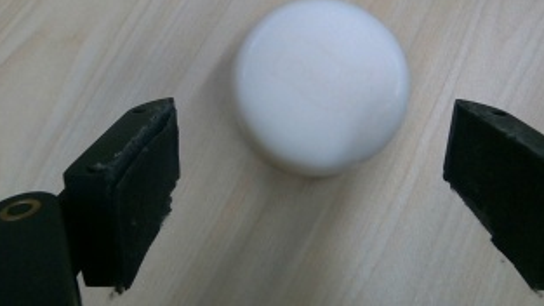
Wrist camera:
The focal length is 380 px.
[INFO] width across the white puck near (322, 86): 61 millimeters
